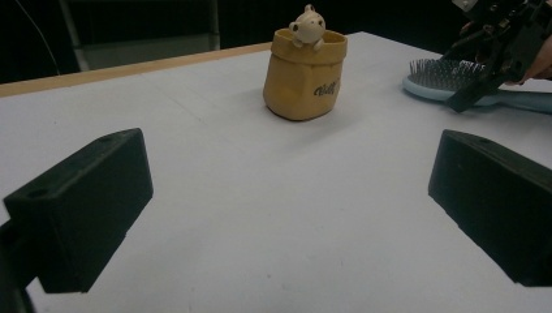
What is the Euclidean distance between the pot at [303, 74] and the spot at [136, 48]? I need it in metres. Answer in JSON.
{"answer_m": 1.580}
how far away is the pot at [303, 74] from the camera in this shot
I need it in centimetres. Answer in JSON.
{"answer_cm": 26.7}
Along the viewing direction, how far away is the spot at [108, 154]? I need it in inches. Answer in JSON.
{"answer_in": 2.7}
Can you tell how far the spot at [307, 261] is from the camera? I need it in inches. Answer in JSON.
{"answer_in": 6.4}
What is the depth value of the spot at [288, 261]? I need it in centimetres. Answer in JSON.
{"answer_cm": 16.1}
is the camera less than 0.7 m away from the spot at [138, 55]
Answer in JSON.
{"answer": false}
